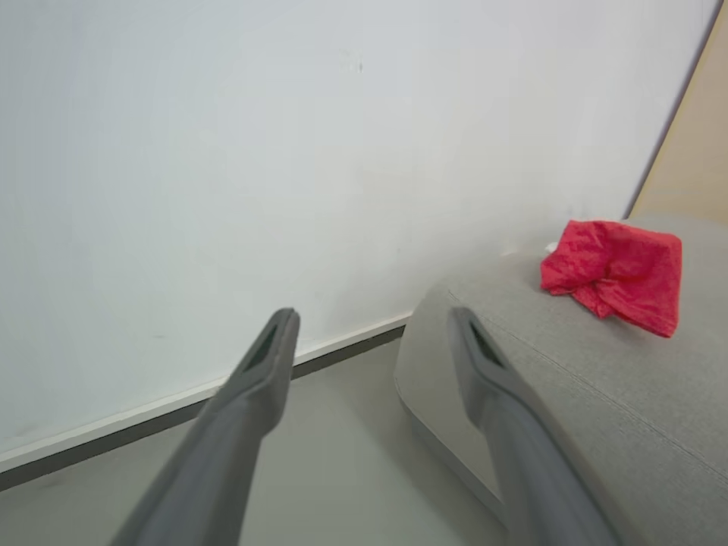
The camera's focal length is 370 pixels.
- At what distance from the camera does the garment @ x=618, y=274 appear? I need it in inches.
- 18.6 in.
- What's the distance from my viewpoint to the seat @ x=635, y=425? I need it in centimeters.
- It's about 37.1 cm away.
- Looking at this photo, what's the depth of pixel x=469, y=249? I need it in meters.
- Approximately 0.985 m.
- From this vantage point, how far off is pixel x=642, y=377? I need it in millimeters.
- Maybe 399 mm.
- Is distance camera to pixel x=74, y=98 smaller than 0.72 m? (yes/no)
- Yes.
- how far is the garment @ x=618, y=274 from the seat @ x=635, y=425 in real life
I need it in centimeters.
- About 19.4 cm.
